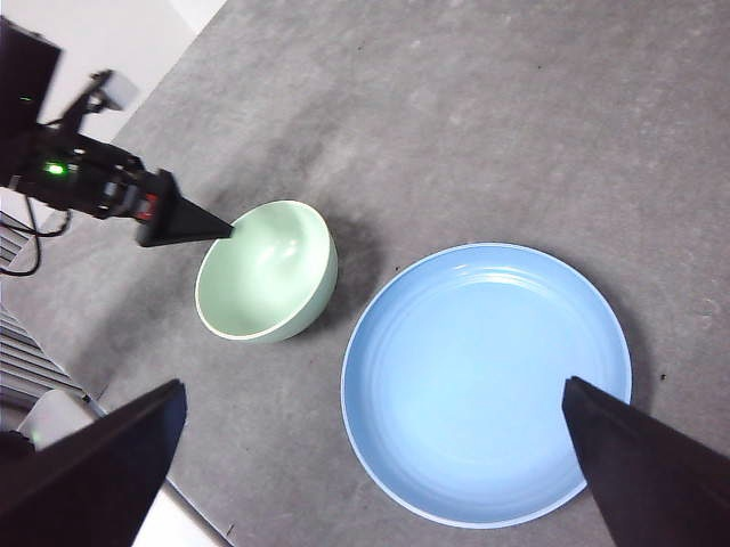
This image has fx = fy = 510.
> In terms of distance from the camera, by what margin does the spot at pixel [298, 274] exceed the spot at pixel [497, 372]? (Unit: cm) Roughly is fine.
~11 centimetres.
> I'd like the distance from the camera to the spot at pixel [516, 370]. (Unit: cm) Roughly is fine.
~36 centimetres.
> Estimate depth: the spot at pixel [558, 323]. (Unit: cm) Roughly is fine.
~37 centimetres.
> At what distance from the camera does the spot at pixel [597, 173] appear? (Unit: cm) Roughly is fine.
~42 centimetres.
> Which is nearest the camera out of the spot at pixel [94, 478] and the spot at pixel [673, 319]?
The spot at pixel [94, 478].
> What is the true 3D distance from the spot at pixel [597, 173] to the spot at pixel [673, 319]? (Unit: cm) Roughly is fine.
~14 centimetres.
